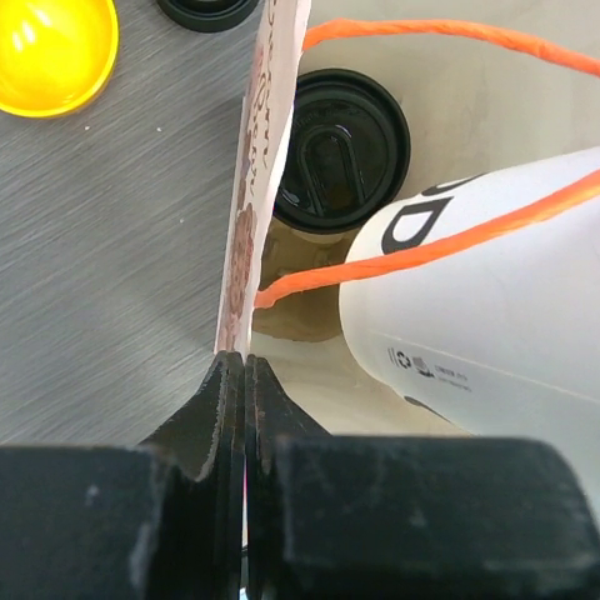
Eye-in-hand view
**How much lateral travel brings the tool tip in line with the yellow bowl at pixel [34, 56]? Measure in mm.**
Best guess: 154 mm left.

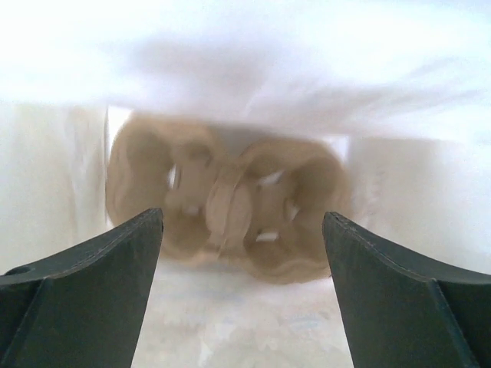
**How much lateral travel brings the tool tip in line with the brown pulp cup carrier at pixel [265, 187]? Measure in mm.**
Best guess: 18 mm right.

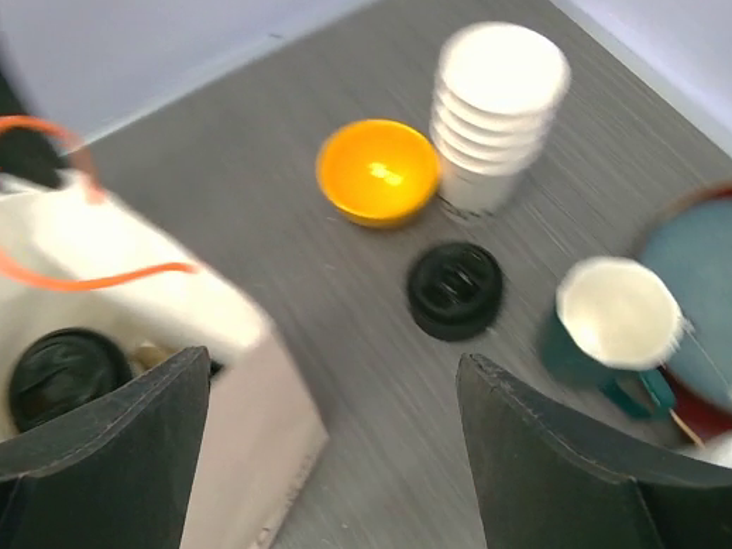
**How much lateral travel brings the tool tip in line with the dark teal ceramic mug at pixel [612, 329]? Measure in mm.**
Best guess: 213 mm right.

